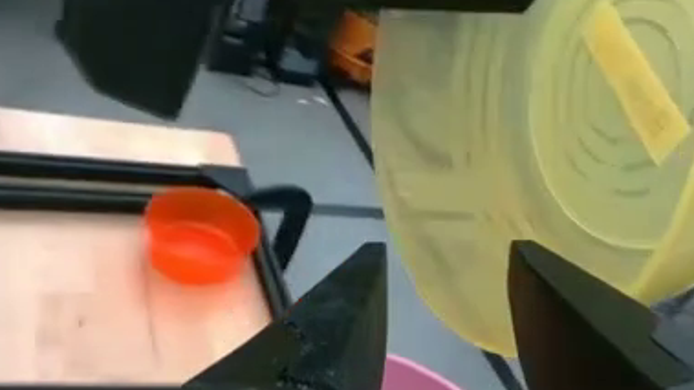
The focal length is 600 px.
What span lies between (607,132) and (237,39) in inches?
109.31

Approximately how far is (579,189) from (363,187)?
92.13 inches

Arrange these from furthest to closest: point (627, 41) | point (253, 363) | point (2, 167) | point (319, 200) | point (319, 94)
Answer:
point (319, 94) > point (319, 200) > point (2, 167) > point (627, 41) > point (253, 363)

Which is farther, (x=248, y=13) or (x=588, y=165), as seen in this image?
(x=248, y=13)

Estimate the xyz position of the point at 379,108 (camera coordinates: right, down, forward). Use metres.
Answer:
(0.011, -0.029, 0.197)

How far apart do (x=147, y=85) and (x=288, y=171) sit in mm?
2288

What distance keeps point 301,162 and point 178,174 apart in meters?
1.768

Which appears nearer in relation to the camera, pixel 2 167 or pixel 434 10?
pixel 434 10

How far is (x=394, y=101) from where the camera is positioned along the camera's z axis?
7.64 inches

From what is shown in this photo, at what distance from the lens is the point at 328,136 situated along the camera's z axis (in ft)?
8.943

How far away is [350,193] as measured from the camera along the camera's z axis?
7.929ft

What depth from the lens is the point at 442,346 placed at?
6.205 feet

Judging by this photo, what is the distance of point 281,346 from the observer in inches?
2.66

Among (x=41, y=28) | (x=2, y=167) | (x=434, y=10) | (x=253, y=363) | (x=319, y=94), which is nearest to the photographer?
(x=253, y=363)

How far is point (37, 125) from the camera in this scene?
2.331ft

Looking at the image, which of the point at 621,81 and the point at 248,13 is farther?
the point at 248,13

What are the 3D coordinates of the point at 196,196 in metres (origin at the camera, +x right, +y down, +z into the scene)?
(-0.163, 0.001, 0.661)

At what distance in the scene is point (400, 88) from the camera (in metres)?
0.192

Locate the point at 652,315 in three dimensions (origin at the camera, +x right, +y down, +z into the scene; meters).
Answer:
(0.038, 0.015, 0.072)

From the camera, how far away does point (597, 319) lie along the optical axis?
72mm

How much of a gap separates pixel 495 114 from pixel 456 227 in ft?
0.120

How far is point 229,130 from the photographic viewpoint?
2475 millimetres

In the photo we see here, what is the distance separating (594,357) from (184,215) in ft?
2.066
